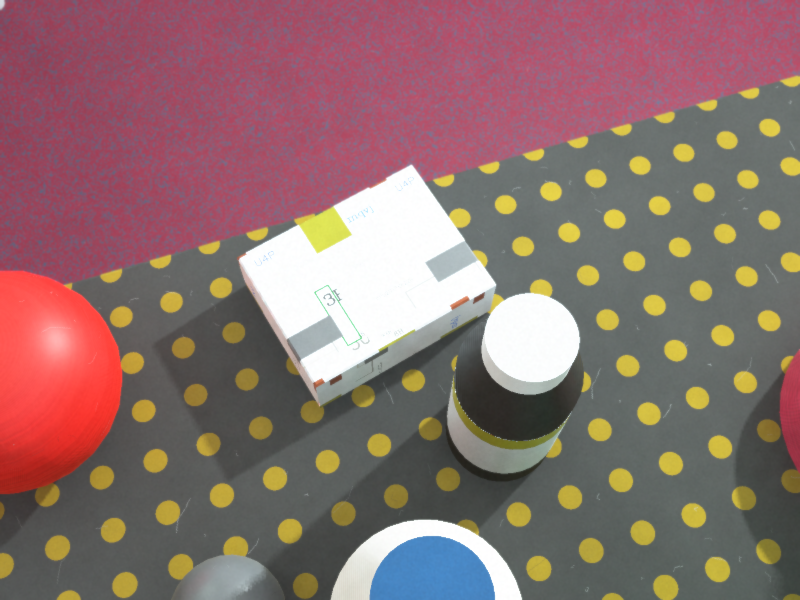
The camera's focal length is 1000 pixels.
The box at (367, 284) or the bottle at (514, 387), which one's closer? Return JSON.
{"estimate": "bottle"}
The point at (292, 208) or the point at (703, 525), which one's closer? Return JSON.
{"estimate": "point at (703, 525)"}
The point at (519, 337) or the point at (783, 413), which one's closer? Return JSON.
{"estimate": "point at (519, 337)"}
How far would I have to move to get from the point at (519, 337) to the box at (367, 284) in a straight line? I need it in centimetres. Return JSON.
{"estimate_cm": 10.7}
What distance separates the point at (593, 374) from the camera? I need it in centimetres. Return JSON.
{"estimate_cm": 42.4}
